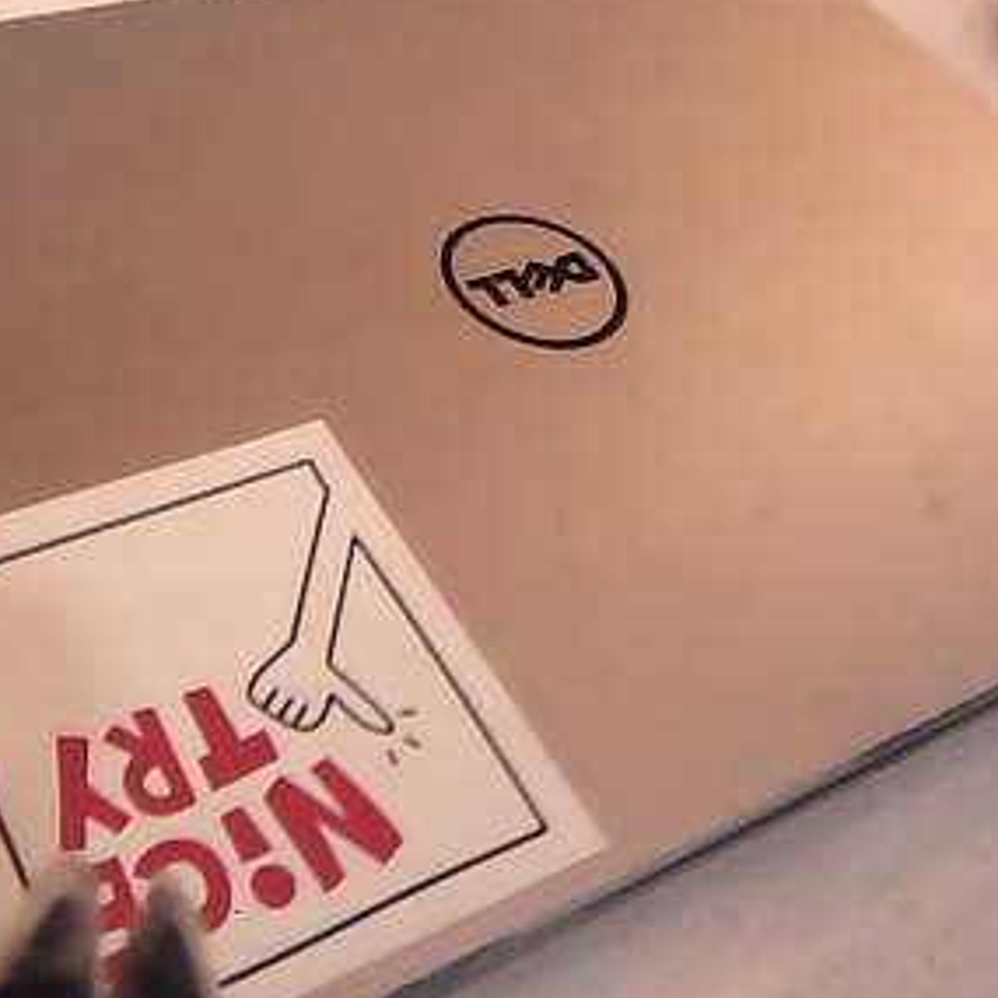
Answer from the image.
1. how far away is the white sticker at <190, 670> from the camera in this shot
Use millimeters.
approx. 251 millimeters
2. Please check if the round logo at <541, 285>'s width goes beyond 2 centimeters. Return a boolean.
true
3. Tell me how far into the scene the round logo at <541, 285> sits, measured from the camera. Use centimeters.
approx. 33.2 centimeters
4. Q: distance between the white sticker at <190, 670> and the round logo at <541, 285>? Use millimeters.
approx. 124 millimeters
